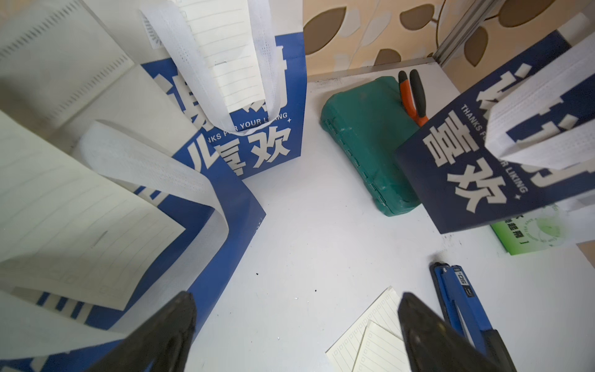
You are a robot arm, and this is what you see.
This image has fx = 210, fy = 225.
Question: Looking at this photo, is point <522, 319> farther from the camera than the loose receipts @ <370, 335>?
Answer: Yes

